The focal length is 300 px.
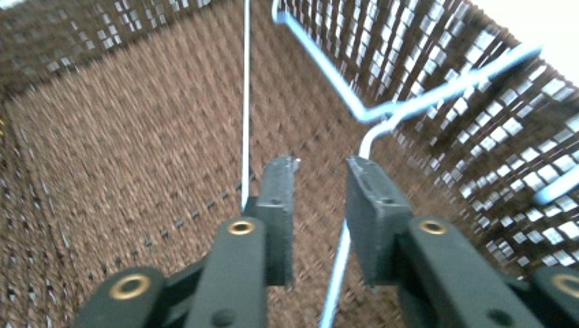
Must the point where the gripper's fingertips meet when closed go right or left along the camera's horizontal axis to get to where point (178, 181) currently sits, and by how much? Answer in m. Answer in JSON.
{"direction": "left", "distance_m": 0.096}

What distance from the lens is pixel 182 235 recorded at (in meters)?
0.21

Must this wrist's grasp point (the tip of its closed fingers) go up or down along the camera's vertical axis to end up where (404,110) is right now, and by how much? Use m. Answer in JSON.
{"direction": "up", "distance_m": 0.049}

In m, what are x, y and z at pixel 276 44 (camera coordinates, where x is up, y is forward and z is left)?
(0.112, 0.276, 0.012)

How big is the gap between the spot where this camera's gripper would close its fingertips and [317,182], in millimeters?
114

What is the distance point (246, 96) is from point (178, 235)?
12.6 cm

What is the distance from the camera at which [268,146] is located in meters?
0.24

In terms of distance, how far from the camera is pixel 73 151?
240 mm

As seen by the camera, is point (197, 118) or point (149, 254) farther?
point (197, 118)

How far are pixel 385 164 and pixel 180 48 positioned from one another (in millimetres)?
212

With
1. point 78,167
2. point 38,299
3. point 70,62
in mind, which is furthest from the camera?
point 70,62

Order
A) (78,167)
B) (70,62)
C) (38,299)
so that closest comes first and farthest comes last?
(38,299) < (78,167) < (70,62)

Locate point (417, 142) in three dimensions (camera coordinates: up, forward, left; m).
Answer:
(0.017, 0.235, -0.101)

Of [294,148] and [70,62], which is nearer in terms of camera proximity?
[294,148]

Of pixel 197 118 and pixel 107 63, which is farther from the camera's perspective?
pixel 107 63

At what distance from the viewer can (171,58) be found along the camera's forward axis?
27.3 cm

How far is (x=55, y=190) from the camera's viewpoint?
0.748 feet

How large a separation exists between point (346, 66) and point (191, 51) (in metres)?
0.14

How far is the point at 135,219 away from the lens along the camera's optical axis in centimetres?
21.9

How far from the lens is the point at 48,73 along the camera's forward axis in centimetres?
26.5

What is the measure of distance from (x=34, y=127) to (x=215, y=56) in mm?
164

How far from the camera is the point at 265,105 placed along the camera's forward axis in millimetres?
252

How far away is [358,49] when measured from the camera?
0.760 feet

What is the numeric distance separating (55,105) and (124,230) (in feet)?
0.45

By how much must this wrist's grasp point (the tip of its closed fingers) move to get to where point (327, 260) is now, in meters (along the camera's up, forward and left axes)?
(-0.060, 0.093, -0.016)

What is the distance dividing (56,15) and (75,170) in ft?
0.41

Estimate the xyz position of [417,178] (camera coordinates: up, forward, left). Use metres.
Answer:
(-0.011, 0.227, -0.098)
